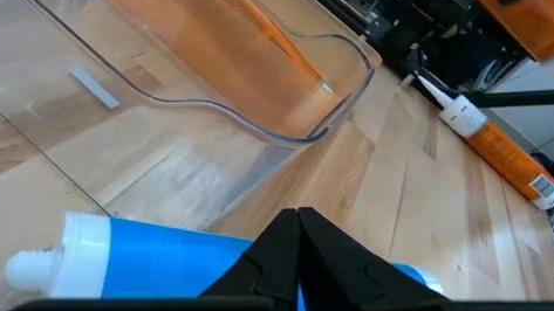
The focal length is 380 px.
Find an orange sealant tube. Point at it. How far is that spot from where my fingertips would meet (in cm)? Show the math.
Where the fingertips would meet: pixel (300, 226), depth ≈ 11.0 cm
Orange sealant tube: pixel (464, 117), depth ≈ 63.5 cm
Ahead = object depth − fingertip depth = 63.5 − 11.0 = 52.5 cm
Right of the fingertips ≈ 32.5 cm
Down from the fingertips ≈ -9.2 cm
Distance = √(ahead² + right² + down²) = √(52.5² + 32.5² + (-9.2)²) = 62.4 cm
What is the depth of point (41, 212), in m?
0.18
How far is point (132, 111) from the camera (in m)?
0.26
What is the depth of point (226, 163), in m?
0.28
